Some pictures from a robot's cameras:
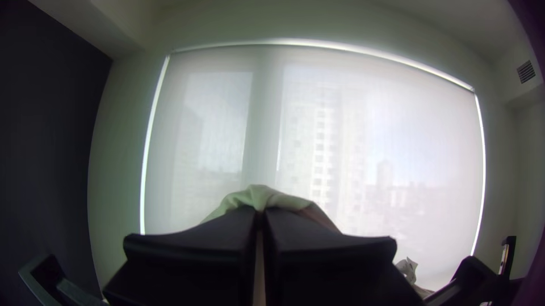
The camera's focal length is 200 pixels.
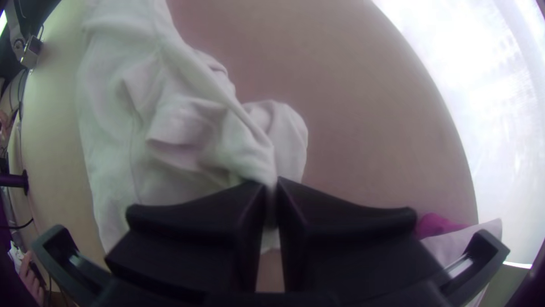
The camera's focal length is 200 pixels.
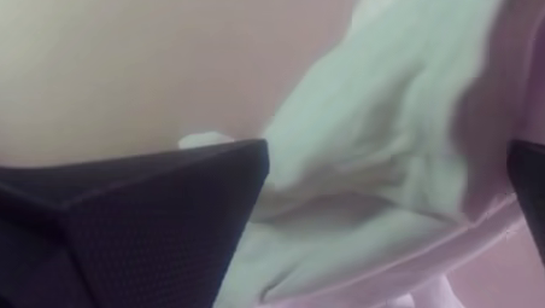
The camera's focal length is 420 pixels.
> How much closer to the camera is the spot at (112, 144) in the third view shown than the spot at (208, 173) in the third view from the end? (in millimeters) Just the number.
476
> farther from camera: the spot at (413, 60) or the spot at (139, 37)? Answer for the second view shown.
spot at (413, 60)
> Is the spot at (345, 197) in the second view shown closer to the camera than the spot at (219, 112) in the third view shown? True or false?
True.
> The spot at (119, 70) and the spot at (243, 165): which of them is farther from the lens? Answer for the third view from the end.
spot at (119, 70)
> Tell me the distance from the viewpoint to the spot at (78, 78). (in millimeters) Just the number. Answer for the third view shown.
363
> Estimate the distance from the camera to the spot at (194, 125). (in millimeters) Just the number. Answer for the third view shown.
365
